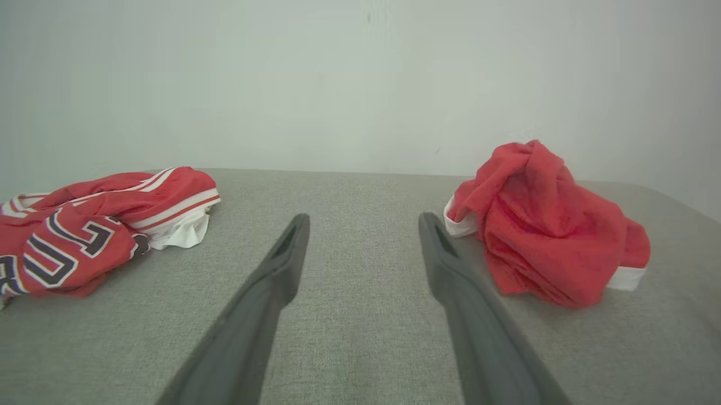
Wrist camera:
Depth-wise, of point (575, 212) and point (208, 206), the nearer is point (575, 212).
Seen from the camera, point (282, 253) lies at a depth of nine centimetres.
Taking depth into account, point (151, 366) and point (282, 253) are seventeen centimetres apart.
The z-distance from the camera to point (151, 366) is seventeen centimetres.
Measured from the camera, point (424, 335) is twenty-one centimetres away.
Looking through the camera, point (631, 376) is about nineteen centimetres away.
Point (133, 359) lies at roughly eighteen centimetres from the camera.
